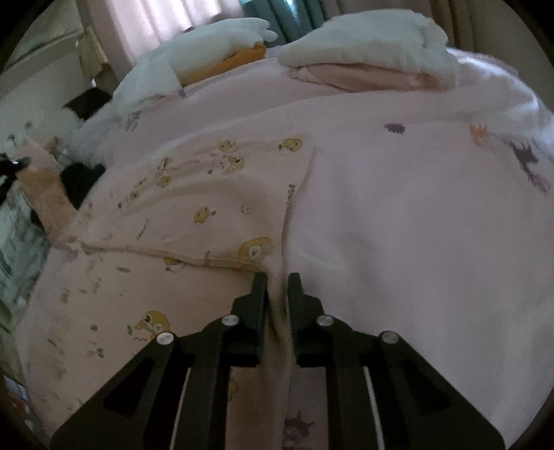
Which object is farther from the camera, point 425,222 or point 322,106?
point 322,106

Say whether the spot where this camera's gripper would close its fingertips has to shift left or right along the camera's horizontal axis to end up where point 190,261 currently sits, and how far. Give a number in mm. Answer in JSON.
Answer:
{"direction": "left", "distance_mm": 66}

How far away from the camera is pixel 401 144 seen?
171 millimetres

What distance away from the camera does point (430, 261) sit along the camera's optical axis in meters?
0.11

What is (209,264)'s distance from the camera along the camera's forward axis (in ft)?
0.47

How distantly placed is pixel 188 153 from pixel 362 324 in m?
0.29

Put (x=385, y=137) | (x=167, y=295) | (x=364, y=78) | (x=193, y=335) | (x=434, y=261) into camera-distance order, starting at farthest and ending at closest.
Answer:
(x=364, y=78), (x=385, y=137), (x=167, y=295), (x=434, y=261), (x=193, y=335)

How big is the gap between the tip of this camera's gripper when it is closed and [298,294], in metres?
0.03

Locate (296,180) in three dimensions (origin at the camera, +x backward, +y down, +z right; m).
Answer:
(-0.174, -0.039, 0.015)

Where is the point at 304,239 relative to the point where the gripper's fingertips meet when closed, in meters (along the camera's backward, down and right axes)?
(-0.013, -0.028, 0.017)

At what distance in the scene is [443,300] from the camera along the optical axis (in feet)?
0.30

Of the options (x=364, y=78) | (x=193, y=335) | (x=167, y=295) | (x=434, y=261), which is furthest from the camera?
(x=364, y=78)

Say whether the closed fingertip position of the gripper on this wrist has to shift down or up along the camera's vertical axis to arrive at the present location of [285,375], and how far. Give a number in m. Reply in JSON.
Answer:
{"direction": "down", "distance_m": 0.040}

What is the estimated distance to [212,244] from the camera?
15.3cm

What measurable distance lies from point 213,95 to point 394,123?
0.34 metres

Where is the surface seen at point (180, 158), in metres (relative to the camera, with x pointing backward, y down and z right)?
(-0.270, -0.097, -0.139)

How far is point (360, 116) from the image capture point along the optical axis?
0.21 meters

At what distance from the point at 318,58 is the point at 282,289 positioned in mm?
322

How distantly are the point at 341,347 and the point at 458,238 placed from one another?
11.8 centimetres

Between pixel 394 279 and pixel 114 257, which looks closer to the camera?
pixel 394 279

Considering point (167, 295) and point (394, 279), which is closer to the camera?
point (394, 279)

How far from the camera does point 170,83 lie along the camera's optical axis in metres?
0.41

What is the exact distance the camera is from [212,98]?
1.161 feet

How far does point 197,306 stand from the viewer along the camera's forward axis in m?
0.13

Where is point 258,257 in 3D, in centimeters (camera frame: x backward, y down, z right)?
(-13.4, 1.9, -1.2)

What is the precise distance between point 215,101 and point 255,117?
0.14 metres

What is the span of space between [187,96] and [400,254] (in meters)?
0.52
